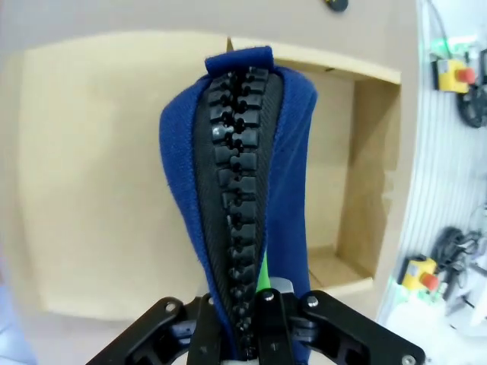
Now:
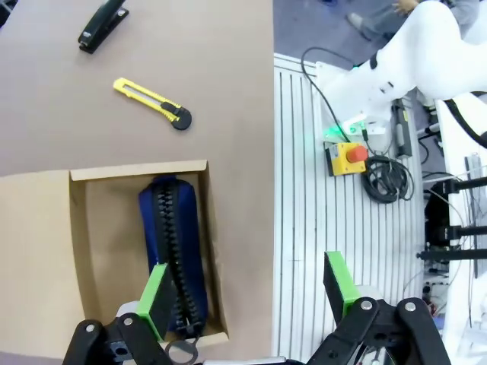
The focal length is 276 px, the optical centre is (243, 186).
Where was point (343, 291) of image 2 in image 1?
on the gripper
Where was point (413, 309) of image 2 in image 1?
on the gripper
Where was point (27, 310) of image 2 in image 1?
[107, 282]
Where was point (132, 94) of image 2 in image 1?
out of view
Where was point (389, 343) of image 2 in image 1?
on the gripper
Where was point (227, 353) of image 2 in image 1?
hidden
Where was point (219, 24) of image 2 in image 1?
out of view
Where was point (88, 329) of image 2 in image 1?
on the gripper
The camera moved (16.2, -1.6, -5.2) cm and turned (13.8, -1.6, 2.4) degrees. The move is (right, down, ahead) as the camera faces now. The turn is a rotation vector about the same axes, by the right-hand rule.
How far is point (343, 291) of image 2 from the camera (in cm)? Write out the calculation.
Match in image 1: it moves with the camera, so can't triangulate
Depth ≈ 10.4 cm
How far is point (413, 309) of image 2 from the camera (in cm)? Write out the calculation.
Match in image 1: it moves with the camera, so can't triangulate
Depth ≈ 8.5 cm
